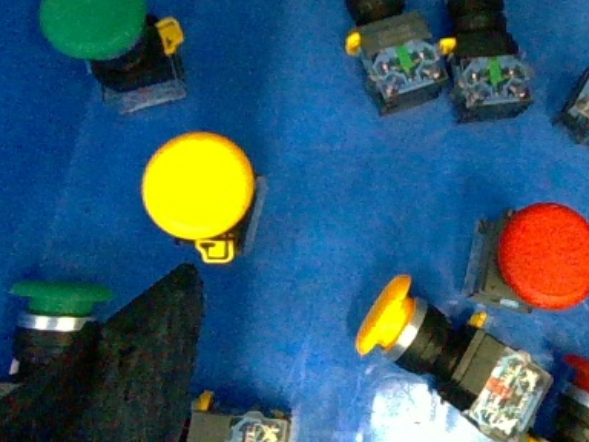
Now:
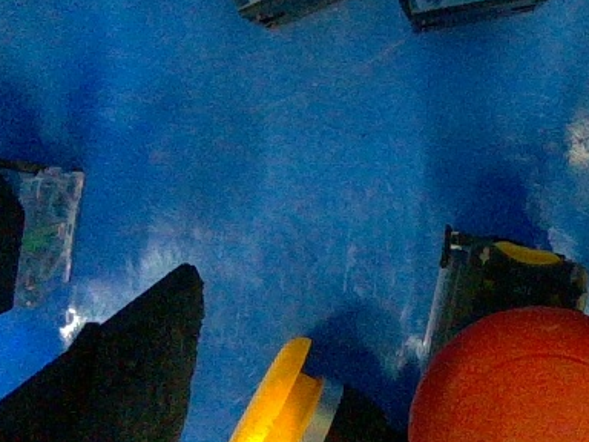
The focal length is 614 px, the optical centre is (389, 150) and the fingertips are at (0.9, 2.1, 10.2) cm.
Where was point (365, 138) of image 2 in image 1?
[430, 176]
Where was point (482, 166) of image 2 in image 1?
[492, 193]
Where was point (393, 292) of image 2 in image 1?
[444, 264]
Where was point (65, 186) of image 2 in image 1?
[264, 188]
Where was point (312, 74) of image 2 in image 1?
[404, 140]
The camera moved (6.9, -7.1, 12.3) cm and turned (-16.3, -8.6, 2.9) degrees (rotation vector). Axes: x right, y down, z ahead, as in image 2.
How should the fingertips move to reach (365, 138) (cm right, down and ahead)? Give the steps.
Same point in image 1: (430, 176)
Lens distortion: small
With the camera's turn undone = (430, 176) rotated by (16.3, 8.6, -2.9) degrees = (524, -8)
Parallax in x = 524 - 365 = 159 px
Pixels from centre = 524 - 389 = 135 px
Depth = (focal length * move right - pixels from centre * move ahead) / parallax = (614 * 6.9 - 135 * 12.3) / 159 = (4236.6 - 1660.5) / 159 = 2576.1 / 159 = 16.2 cm
Right of the camera = (x - centre x) * depth / focal length = (365 - 389) * 16.2 / 614 = -0.6 cm
Down from the camera = (y - centre y) * depth / focal length = (138 - 150) * 16.2 / 614 = -0.3 cm
Offset = (right, down, depth) - fingertips = (-0.6, -0.3, 16.2) - (0.9, 2.1, 10.2) = (-1.5, -2.4, 6.0) cm
Between the fingers? no
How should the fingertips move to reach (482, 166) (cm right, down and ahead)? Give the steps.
Same point in image 1: (492, 193)
Lens distortion: small
With the camera's turn undone = (492, 193) rotated by (16.3, 8.6, -2.9) degrees = (592, 6)
Parallax in y = 6 - 166 = -160 px
Pixels from centre = 6 - 150 = -144 px
Depth = (focal length * move down - pixels from centre * move ahead) / parallax = (614 * (-7.1) - (-144) * 12.3) / (-160) = (-4359.4 - (-1771.2)) / (-160) = -2588.2 / (-160) = 16.2 cm
Right of the camera = (x - centre x) * depth / focal length = (482 - 389) * 16.2 / 614 = 2.5 cm
Down from the camera = (y - centre y) * depth / focal length = (166 - 150) * 16.2 / 614 = 0.4 cm
Offset = (right, down, depth) - fingertips = (2.5, 0.4, 16.2) - (0.9, 2.1, 10.2) = (1.6, -1.7, 6.0) cm
Between the fingers? no
